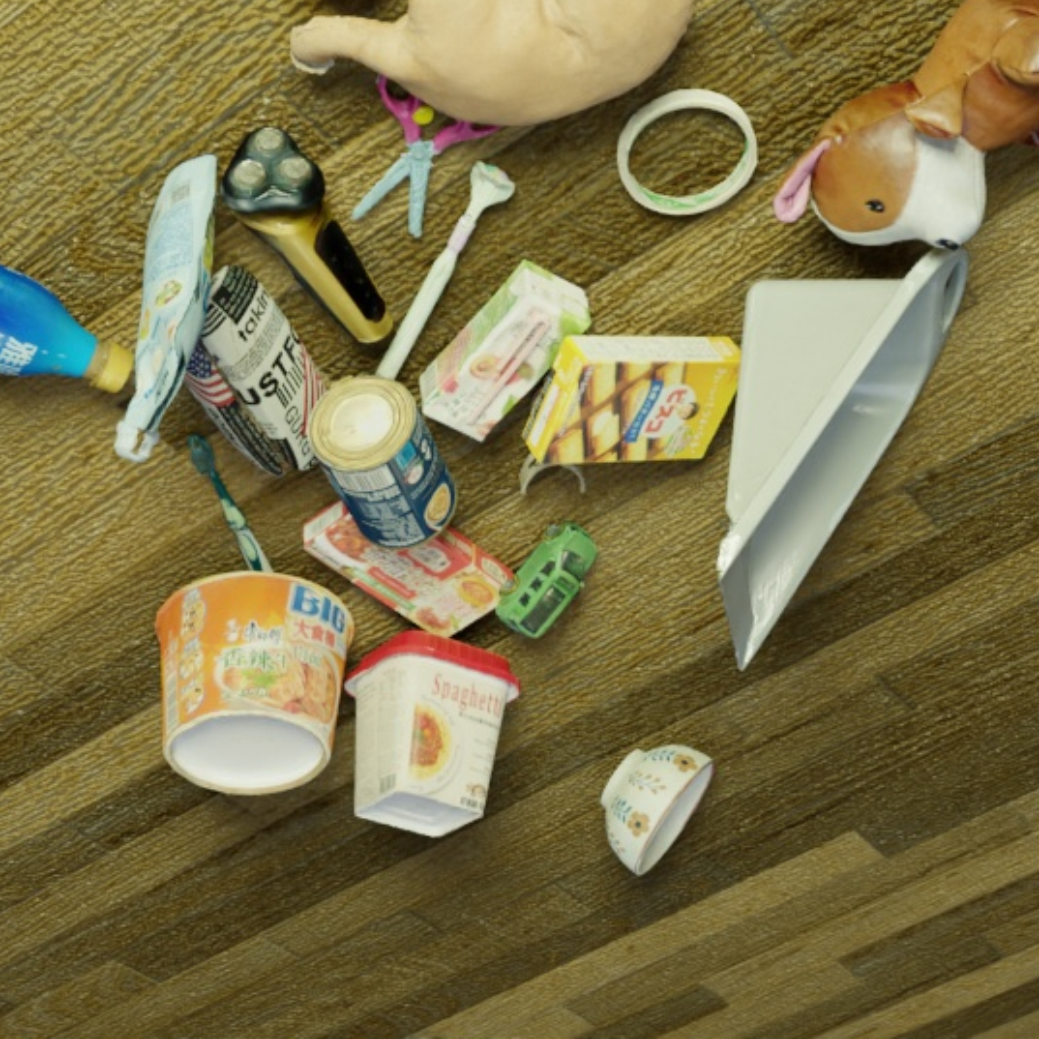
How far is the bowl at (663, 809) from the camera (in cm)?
149.0
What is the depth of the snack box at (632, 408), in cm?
118.4
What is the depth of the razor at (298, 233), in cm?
109.7
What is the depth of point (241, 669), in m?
1.26
